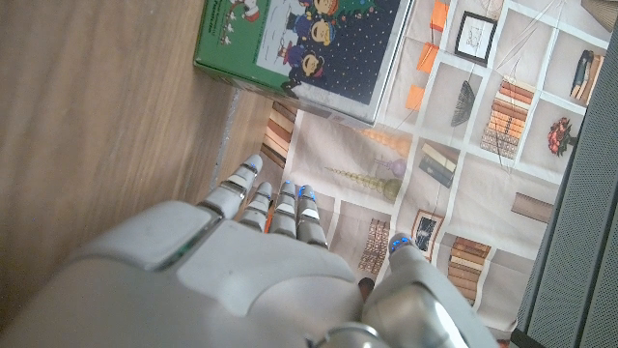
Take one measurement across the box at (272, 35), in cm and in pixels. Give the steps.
True size: about 15.0 cm
Edge pixels: (202, 18), (391, 65)
Size in the image = sqrt((391 - 202)^2 + (65 - 18)^2) = 195 px
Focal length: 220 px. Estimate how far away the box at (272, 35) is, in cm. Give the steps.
Depth = focal length * true size / size in the image = 220 * 15.0 / 195 = 16.9 cm
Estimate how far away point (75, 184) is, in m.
0.104
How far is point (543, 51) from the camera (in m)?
0.568
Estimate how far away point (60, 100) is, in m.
0.088
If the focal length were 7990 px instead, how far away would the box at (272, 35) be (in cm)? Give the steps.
Depth = focal length * true size / size in the image = 7990 * 15.0 / 195 = 614.6 cm
